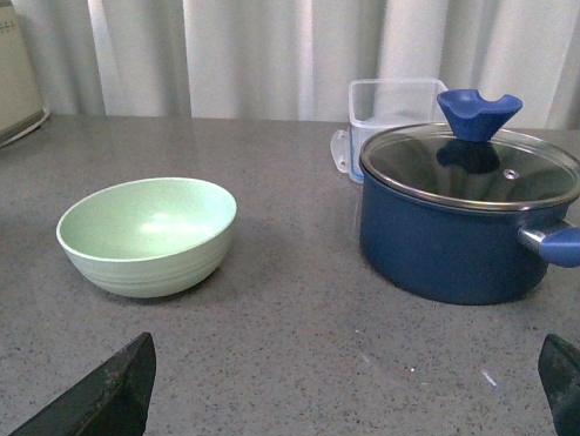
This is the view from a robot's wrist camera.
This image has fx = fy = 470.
Work out which of the surface at (141, 237) and the surface at (312, 1) is closer to the camera. Reply in plain English.
Looking at the surface at (141, 237) and the surface at (312, 1), what sits nearer the lens is the surface at (141, 237).
What's the z-distance of the surface at (353, 147) from the camera? Reply in plain English.
The distance between the lens and the surface at (353, 147) is 57 cm.
How far are the surface at (141, 237) and the surface at (312, 1) from each other? Reply in plain English.
A string stretched from the surface at (141, 237) to the surface at (312, 1) would measure 46 cm.
